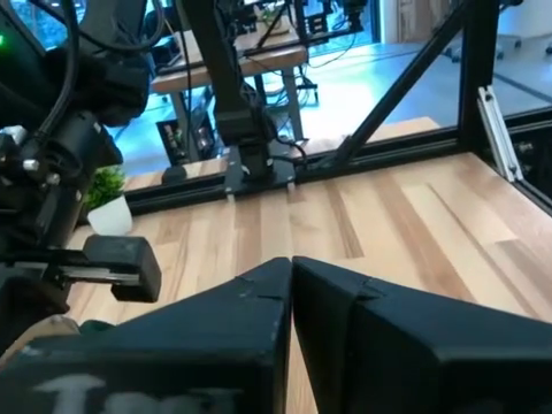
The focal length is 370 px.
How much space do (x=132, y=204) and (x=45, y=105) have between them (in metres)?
0.462

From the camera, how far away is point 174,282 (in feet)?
1.641

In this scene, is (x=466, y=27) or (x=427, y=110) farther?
(x=427, y=110)

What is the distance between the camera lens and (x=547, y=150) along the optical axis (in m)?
0.636

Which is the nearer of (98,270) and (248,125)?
(98,270)

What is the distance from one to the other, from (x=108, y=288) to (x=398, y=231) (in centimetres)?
40.9

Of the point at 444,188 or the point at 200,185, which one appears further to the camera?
the point at 200,185

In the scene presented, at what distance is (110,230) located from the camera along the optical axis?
2.002 feet

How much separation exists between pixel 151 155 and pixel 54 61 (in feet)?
9.928

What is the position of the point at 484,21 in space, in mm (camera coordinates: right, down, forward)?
(292, -261, 536)

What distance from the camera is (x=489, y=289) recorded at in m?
0.397

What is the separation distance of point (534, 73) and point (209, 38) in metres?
3.450

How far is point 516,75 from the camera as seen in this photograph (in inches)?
121.87

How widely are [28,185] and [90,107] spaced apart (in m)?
0.099

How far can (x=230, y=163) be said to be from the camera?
72.1cm

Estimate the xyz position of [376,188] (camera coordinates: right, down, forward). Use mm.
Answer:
(159, -30, 602)

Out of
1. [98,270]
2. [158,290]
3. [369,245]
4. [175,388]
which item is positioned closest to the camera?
[175,388]

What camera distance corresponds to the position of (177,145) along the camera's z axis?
2.422 m

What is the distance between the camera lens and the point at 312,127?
275.0cm

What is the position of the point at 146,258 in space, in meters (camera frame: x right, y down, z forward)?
(-0.073, 0.029, 0.205)

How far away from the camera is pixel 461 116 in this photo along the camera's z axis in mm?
616

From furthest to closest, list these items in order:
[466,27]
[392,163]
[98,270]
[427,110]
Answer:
[427,110] → [392,163] → [466,27] → [98,270]

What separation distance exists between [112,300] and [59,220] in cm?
31.2
